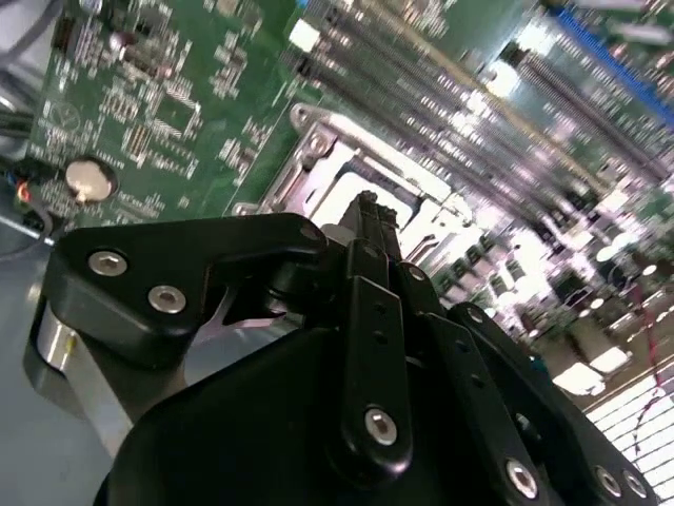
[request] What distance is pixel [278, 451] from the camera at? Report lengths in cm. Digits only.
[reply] 6.0
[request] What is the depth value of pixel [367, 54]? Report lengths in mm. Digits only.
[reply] 160
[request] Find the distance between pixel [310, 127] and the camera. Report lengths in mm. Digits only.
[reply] 177
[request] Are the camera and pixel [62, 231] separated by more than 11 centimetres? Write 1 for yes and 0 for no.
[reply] 1
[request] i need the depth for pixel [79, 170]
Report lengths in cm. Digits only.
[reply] 18.6
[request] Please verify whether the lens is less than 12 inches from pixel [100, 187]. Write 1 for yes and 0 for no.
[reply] 1
